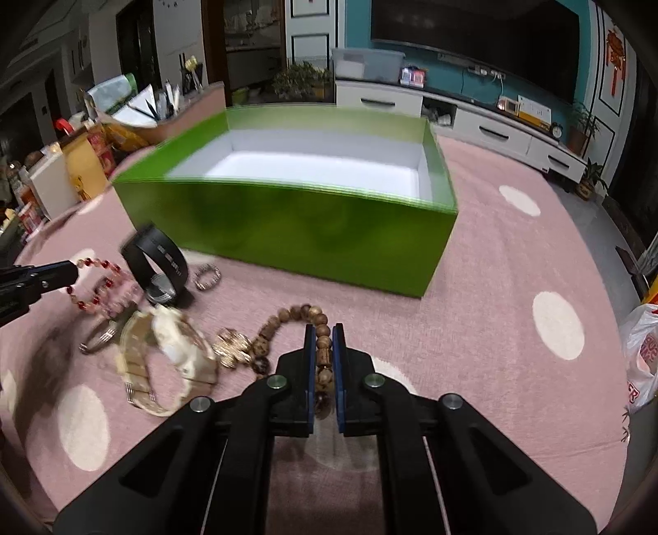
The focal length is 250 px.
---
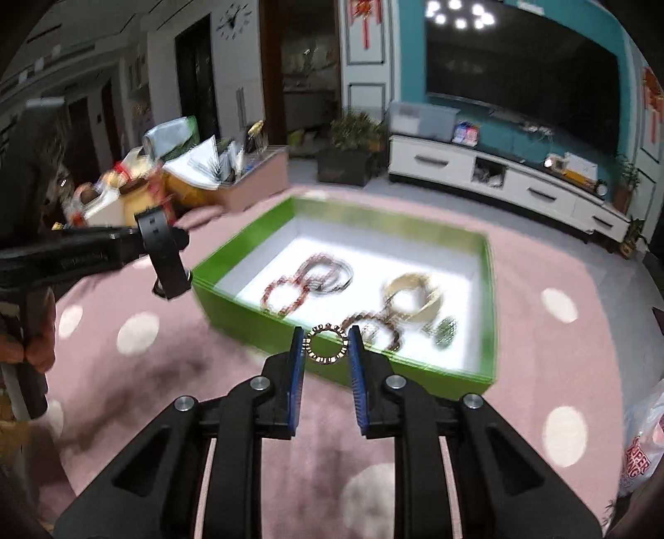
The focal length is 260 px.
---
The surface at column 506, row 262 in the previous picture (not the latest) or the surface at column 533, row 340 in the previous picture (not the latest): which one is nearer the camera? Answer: surface at column 533, row 340 in the previous picture (not the latest)
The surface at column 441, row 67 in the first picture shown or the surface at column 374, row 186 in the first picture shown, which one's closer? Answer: surface at column 374, row 186 in the first picture shown
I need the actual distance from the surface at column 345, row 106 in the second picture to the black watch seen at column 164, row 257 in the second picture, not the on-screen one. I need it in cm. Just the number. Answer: 221.4
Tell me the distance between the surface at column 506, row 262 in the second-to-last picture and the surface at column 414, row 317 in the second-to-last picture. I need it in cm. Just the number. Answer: 11.8
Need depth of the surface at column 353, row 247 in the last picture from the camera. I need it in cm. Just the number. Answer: 36.6
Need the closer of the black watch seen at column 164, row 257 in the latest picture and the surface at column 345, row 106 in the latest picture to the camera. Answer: black watch seen at column 164, row 257 in the latest picture
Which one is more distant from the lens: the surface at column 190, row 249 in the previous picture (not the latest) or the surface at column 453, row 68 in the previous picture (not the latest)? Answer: surface at column 453, row 68 in the previous picture (not the latest)
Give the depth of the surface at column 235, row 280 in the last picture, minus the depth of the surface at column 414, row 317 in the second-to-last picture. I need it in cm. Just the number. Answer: 13.6
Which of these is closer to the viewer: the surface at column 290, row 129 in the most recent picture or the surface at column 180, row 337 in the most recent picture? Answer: surface at column 180, row 337 in the most recent picture
